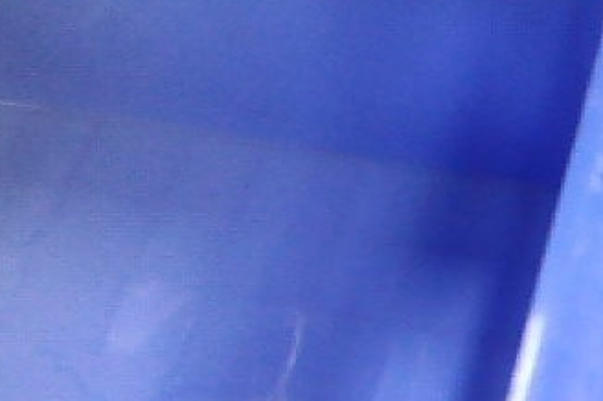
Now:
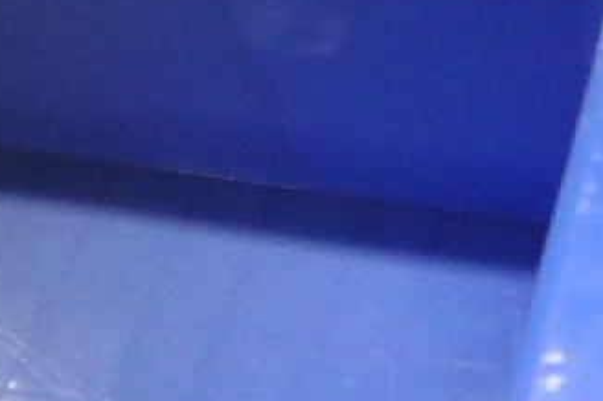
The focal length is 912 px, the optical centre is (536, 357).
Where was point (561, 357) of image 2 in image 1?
moved
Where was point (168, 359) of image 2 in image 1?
[163, 8]
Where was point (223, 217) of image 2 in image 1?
out of view
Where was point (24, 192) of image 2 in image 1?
out of view
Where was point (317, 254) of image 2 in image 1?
out of view
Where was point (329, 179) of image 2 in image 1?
out of view
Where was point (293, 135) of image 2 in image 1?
out of view
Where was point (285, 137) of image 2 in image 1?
out of view
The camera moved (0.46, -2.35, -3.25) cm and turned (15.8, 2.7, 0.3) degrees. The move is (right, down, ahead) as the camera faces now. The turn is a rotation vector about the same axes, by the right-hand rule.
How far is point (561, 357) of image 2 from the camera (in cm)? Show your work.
Match in image 1: it moved, so can't triangulate
Depth ≈ 9.5 cm
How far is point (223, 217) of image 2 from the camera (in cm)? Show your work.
Match in image 1: out of view, so can't triangulate
Depth ≈ 31.1 cm
